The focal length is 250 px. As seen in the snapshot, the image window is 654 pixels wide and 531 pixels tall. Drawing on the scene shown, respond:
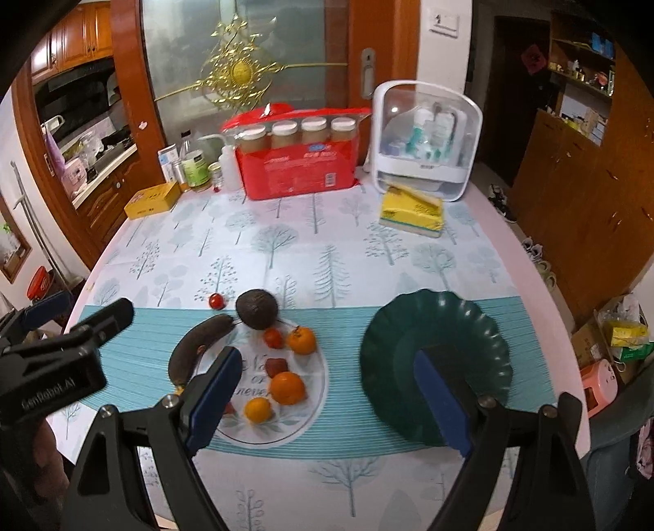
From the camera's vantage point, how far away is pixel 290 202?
1.908 ft

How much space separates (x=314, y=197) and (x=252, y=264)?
24.8cm

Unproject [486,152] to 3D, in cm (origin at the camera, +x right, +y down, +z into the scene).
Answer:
(203.2, -165.6, 242.5)

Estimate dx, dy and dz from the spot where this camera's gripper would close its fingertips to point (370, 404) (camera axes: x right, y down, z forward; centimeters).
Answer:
(5.4, 12.7, 16.7)

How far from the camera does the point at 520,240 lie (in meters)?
1.546

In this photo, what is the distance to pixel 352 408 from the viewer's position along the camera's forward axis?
29.5cm

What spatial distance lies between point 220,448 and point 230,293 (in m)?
0.258

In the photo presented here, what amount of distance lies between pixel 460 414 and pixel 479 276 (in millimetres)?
442

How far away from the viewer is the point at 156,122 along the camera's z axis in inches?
20.68

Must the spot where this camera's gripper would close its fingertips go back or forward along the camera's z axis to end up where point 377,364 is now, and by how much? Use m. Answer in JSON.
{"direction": "forward", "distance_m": 0.186}

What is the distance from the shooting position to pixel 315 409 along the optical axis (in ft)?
0.970

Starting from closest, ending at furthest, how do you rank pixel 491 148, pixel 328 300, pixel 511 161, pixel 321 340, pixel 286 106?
pixel 321 340, pixel 328 300, pixel 286 106, pixel 511 161, pixel 491 148

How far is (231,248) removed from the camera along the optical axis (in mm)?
484

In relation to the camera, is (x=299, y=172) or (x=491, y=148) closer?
(x=299, y=172)

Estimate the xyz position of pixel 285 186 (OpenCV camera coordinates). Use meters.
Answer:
(-0.103, -0.229, 0.568)

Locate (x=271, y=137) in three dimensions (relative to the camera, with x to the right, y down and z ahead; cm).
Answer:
(-12.4, -31.2, 47.0)

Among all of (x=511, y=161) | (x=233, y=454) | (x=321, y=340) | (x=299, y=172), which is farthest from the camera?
(x=511, y=161)

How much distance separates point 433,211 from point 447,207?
0.468ft

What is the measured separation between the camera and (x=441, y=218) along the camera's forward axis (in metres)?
0.464

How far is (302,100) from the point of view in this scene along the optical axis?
0.587 metres

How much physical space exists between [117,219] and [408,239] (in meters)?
1.739

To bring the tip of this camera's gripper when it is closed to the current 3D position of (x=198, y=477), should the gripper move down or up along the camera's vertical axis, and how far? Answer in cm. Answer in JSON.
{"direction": "down", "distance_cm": 2.0}

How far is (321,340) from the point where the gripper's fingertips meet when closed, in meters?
0.235

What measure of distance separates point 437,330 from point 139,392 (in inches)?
19.28

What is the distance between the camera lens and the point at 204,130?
61.0 cm

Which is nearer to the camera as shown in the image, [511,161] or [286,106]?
[286,106]

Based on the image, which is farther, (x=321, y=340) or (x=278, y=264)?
(x=278, y=264)
